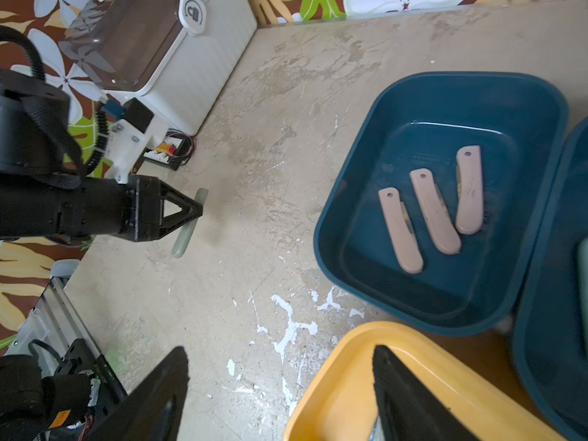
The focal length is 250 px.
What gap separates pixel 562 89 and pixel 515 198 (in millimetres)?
149

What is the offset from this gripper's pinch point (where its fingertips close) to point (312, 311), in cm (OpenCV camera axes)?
(2.7, 5.2, 20.8)

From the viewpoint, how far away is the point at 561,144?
0.215 metres

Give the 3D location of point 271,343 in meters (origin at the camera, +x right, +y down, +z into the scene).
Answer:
(-0.029, 0.142, 0.306)

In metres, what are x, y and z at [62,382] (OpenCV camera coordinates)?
(-0.330, 0.214, 0.330)

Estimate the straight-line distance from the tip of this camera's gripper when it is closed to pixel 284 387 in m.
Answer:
0.226

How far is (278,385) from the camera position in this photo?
0.937 feet

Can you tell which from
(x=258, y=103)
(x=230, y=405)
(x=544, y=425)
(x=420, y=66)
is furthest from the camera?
(x=258, y=103)

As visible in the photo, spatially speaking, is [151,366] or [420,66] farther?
[420,66]

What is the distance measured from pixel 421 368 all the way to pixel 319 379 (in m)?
0.102

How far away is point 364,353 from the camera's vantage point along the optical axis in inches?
10.28

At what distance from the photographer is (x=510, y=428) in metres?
0.208

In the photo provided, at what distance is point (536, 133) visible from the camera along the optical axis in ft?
0.839

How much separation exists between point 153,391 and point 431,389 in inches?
9.98

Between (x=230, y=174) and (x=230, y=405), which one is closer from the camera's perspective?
(x=230, y=405)

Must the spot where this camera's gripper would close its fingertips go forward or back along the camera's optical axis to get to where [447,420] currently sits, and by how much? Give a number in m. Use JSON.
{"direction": "back", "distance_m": 0.031}

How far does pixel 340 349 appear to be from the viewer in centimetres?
21.6

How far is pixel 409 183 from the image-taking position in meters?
0.314

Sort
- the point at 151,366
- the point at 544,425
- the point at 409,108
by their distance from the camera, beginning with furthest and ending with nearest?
1. the point at 151,366
2. the point at 409,108
3. the point at 544,425

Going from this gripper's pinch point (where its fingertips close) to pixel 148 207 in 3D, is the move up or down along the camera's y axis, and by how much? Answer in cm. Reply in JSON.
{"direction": "up", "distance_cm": 6.3}

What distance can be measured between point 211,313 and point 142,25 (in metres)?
0.436

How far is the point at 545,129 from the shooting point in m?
0.242

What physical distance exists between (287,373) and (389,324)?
143 mm

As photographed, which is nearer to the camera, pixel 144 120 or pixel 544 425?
pixel 544 425

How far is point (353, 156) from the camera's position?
11.27 inches

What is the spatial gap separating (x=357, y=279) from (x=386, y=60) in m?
0.332

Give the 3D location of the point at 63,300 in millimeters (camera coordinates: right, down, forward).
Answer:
(-486, 156, 487)
